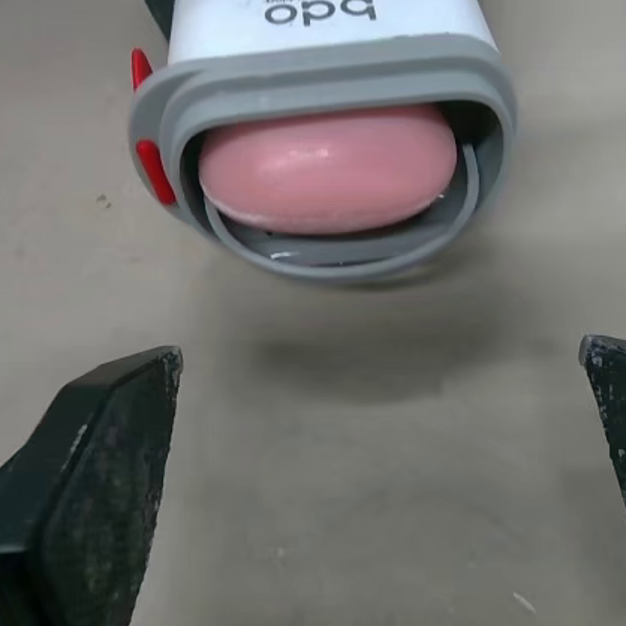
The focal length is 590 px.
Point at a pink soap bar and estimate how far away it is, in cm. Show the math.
Location: (358, 169)
Edges: (204, 187), (456, 159)
Size in the image = sqrt((456 - 204)^2 + (187 - 159)^2) = 254 px
Physical size: about 4.4 cm
Distance from the camera = focal length * physical size / size in the image = 590 * 4.4 / 254 = 10.2 cm
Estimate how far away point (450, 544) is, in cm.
10.9
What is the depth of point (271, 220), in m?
0.100
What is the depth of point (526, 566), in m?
0.106
